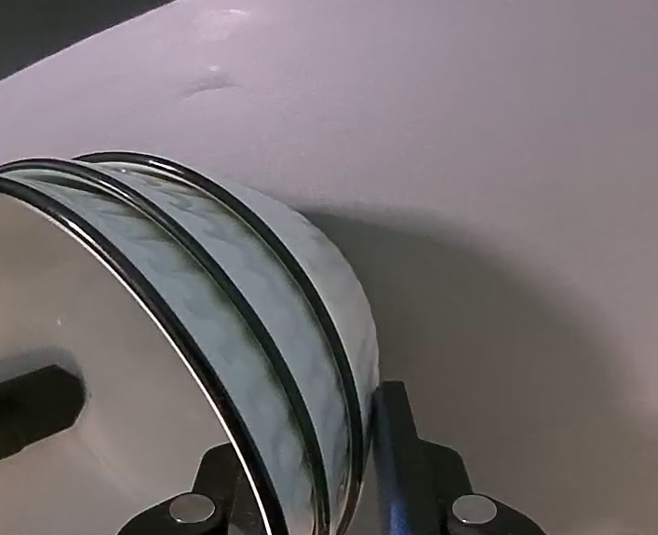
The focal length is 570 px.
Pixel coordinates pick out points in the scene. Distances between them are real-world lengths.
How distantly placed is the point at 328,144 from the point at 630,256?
0.09 meters

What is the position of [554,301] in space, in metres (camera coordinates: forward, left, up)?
(0.148, -0.061, -0.009)

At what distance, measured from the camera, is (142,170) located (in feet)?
0.35

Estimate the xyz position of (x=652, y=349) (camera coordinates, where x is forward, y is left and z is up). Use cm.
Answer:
(14.1, -9.0, -2.3)

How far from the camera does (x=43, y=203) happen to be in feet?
0.26

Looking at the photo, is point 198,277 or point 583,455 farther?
point 583,455

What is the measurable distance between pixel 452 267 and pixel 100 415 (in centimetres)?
10.3

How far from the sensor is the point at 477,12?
141 mm

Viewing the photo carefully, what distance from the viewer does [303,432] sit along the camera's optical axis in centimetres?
9.2

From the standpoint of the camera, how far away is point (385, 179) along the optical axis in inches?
6.24

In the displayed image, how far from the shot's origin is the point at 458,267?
0.511 feet

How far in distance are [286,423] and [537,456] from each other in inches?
4.02

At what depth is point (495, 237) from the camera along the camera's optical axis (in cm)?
15.1

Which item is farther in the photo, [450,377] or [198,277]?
[450,377]

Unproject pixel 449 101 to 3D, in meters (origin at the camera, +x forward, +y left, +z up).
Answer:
(0.149, -0.033, 0.045)

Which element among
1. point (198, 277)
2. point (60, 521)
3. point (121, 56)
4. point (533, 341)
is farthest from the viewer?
point (121, 56)

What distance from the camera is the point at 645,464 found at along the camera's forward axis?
0.479 ft

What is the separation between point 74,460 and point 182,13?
0.456ft

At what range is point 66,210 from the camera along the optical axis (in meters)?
0.08

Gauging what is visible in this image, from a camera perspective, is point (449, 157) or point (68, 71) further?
point (68, 71)

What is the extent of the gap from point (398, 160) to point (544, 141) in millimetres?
40

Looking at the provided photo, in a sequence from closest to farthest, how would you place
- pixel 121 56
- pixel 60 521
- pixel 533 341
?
pixel 60 521, pixel 533 341, pixel 121 56

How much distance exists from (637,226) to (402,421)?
0.09m
